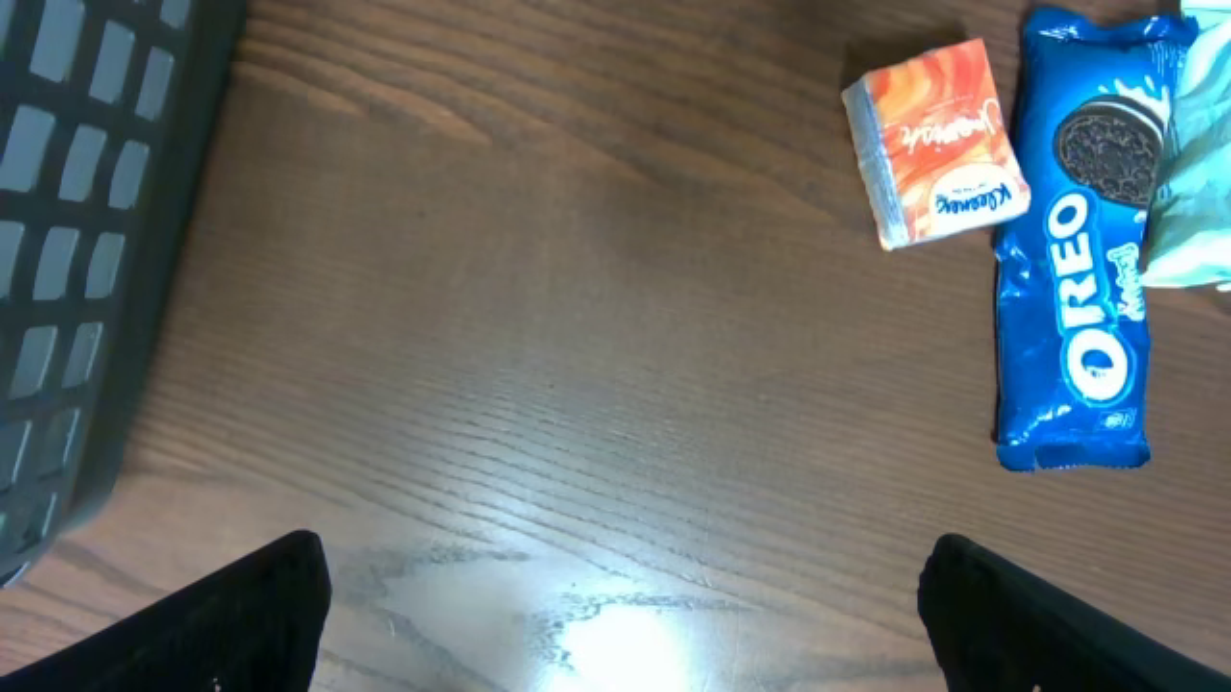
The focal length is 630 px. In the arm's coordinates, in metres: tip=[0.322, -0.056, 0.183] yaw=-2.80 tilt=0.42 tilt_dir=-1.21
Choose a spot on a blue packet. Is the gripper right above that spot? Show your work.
Blue packet: at (1101, 70)
Where the gripper would land: (621, 406)
Gap right in the image ≈ 0.190 m
Gap up in the image ≈ 0.141 m
Image right, in the arm's axes = (cos(yaw), sin(yaw)) = (cos(-2.80), sin(-2.80)) = (-0.942, -0.335)
Image up, in the arm's axes = (-sin(yaw), cos(yaw)) = (0.335, -0.942)
Move = gap right × image right + gap up × image up = 0.190 × (-0.942, -0.335) + 0.141 × (0.335, -0.942) = (-0.132, -0.196) m
Goal = tip + move = (0.322, -0.056) + (-0.132, -0.196) = (0.190, -0.252) m
Distance to move = √((-0.132)² + (-0.196)²) = 0.236 m
Lined up (within 0.02 m)? 0.236 ≥ 0.02, so no
